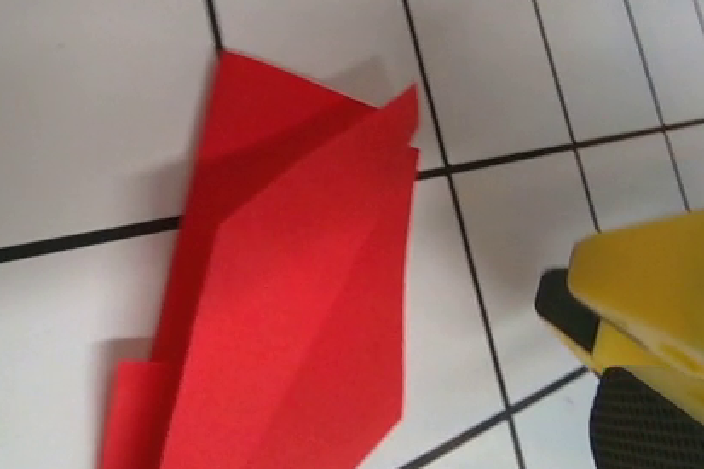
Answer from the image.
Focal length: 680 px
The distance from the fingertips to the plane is 11 cm.
